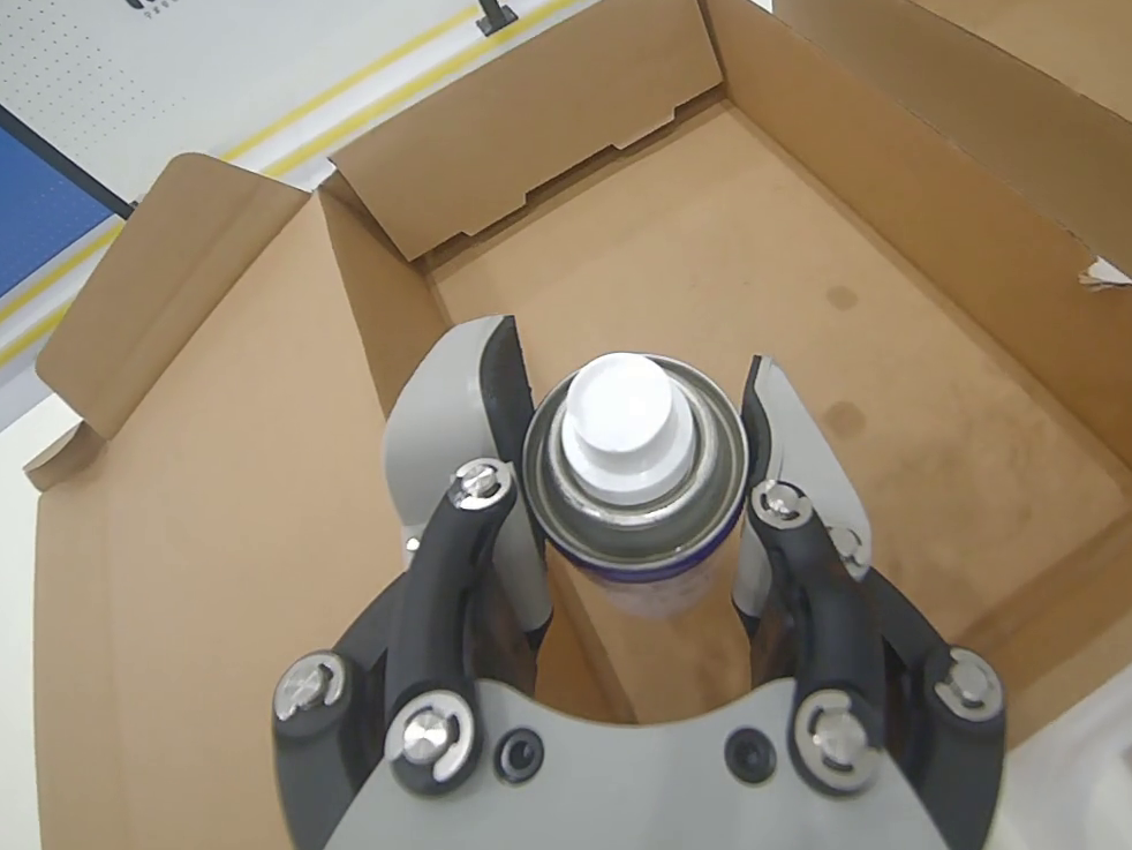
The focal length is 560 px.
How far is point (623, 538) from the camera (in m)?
0.102
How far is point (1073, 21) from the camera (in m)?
0.284
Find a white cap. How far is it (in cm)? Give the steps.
Position in the image: (627, 419)
Opposite edges: (628, 353), (628, 504)
Span in the image = 504 − 353 = 151 px
True span ≈ 2.7 cm
Distance = focal length × true span ÷ span in the image = 560 × 2.7 ÷ 151 = 10.0 cm
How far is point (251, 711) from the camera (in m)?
0.183
